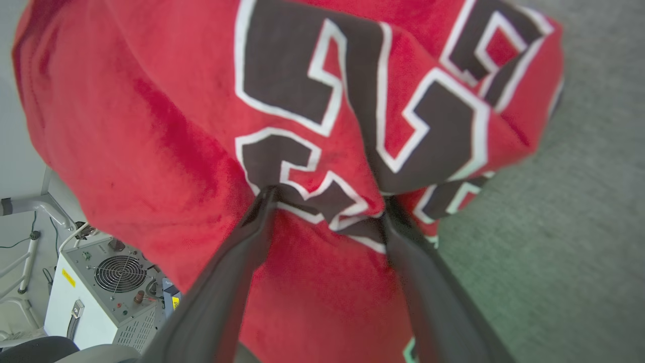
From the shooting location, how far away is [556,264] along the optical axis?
0.074m

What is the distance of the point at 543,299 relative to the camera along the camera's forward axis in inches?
3.02

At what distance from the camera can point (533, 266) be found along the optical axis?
0.251ft

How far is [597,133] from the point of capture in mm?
63

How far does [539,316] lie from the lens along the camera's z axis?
0.077 meters
